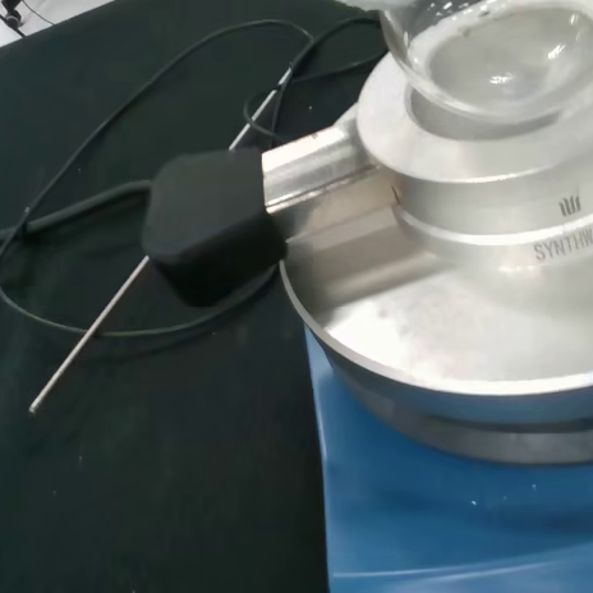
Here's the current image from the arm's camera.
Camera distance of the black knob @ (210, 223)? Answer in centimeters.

Relative to the camera, the black knob @ (210, 223) sits at a depth of 18.5 cm.

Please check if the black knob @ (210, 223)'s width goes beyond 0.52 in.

yes

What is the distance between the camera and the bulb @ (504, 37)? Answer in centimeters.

The camera is separated from the bulb @ (504, 37) by 17.8 cm.

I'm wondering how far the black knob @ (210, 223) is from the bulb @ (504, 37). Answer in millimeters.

Going straight from the bulb @ (504, 37) to the black knob @ (210, 223) covers 80 mm.

